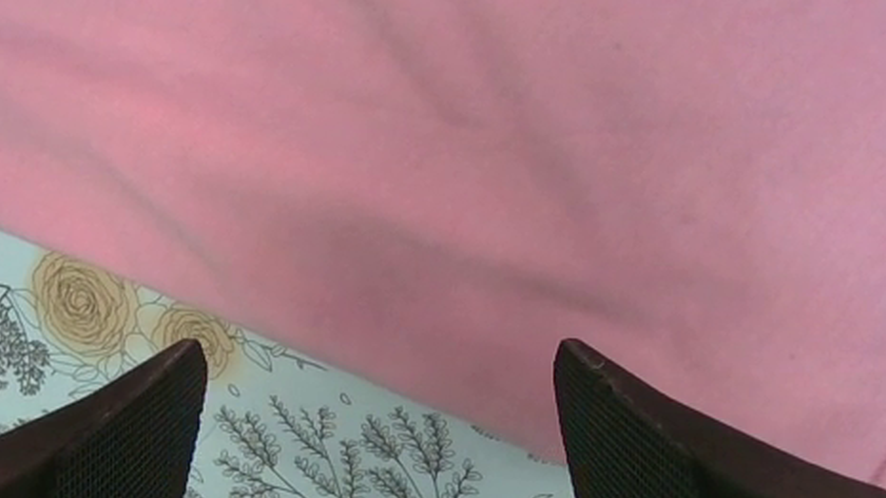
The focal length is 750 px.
Centering the tool tip on the pink cloth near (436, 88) calls for a sideways translation of 15 millimetres to the right.
